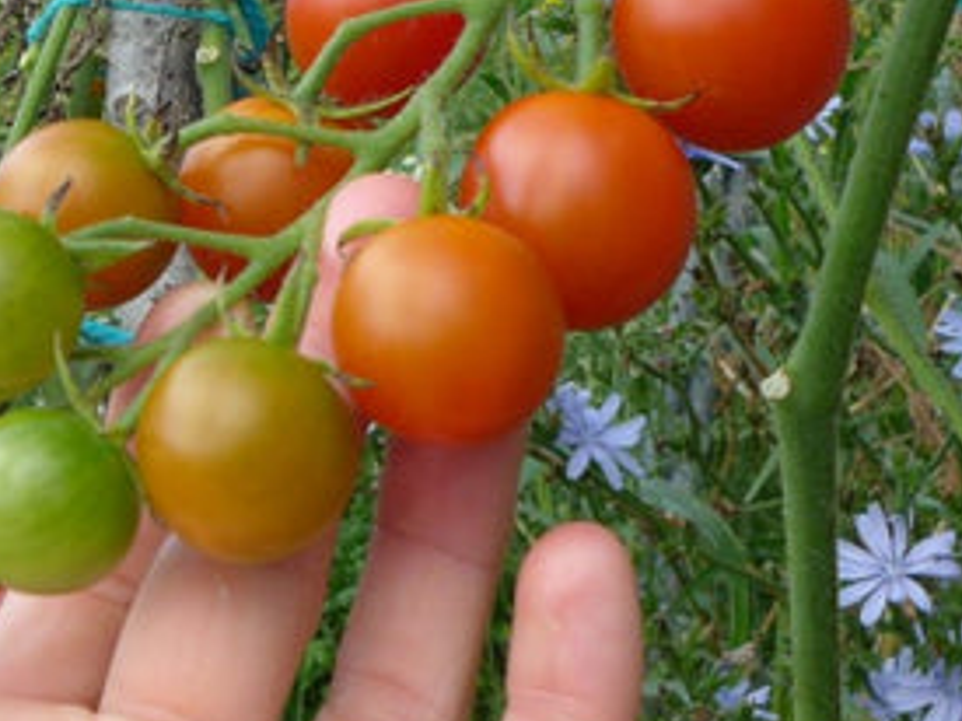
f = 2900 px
I'd like to know the distance between the small purple flower seen at [890, 565] and the green unripe tomato seen at [43, 502]. In inches, please.
approximately 12.0 inches
Estimate depth: the green unripe tomato seen at [43, 502]. In inches, please.
approximately 15.3 inches
Would you say the spot at [456, 628] lies more than 30 inches from where the camera is?
no
What's the z-distance of the spot at [606, 33] from the camera, in inches?
approximately 16.4 inches
need distance the spot at [606, 33] to the spot at [456, 628]
In inches, please.
approximately 4.8 inches
